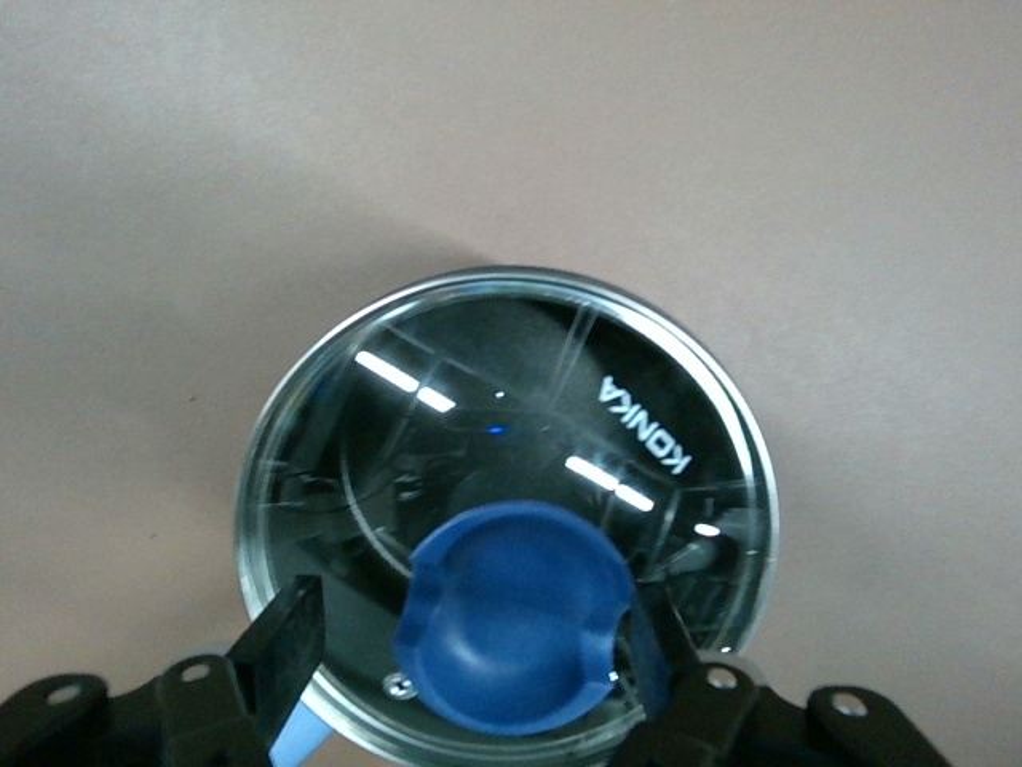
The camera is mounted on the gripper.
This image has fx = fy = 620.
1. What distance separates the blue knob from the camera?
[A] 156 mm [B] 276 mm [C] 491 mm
A
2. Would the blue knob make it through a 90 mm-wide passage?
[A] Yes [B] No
A
